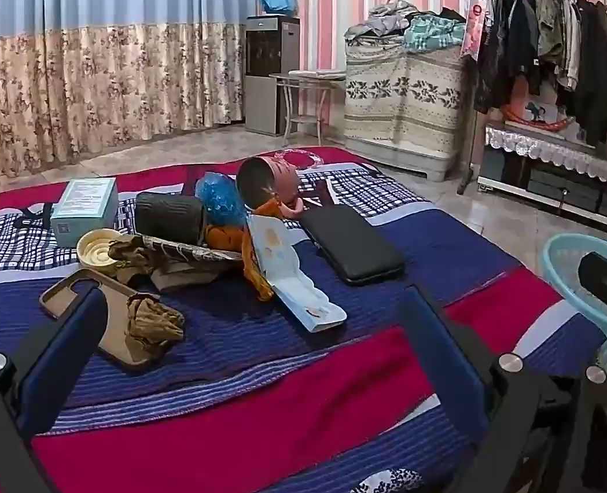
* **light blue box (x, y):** (87, 205)
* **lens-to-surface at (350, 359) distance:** 284 mm
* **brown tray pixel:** (117, 317)
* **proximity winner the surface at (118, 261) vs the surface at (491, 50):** the surface at (118, 261)
